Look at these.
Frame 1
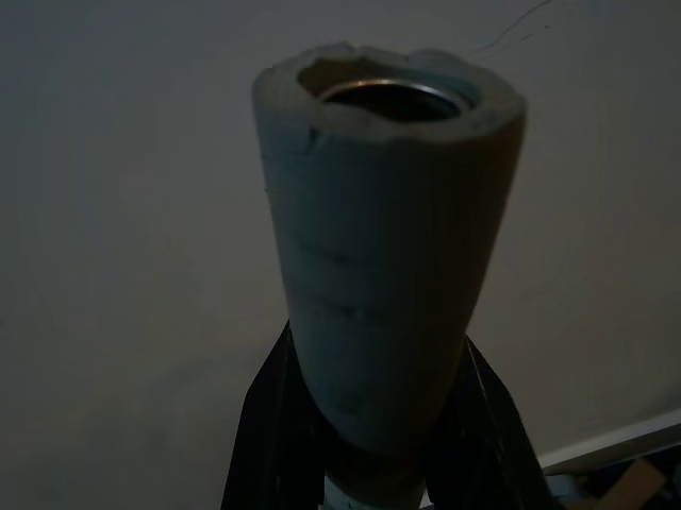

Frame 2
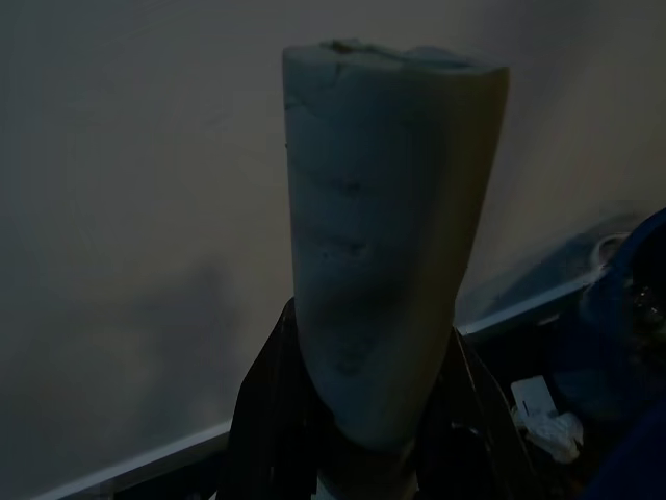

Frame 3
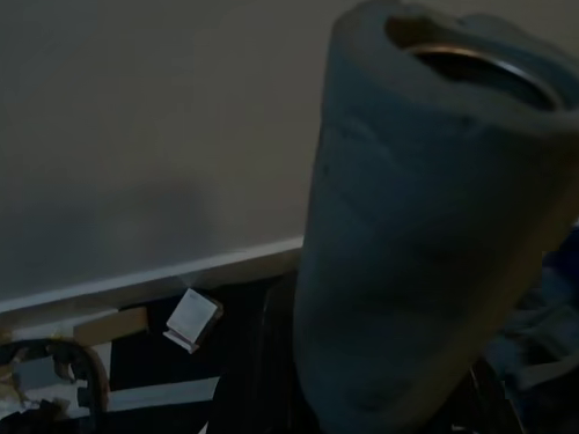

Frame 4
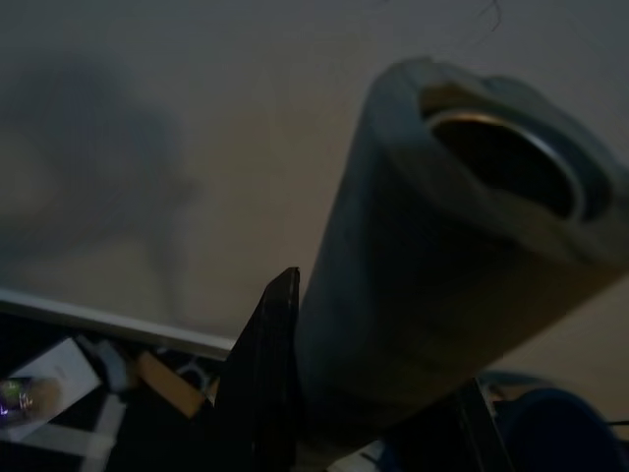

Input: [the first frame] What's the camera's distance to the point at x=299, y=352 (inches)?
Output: About 3 in.
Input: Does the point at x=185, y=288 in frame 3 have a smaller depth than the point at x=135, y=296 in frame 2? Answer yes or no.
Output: No.
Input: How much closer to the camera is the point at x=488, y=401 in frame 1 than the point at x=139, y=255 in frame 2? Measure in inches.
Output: 10 in.
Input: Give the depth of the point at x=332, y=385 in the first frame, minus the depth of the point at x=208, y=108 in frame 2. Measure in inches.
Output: -7 in.
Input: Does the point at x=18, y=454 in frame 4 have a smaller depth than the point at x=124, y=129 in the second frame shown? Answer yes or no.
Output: No.
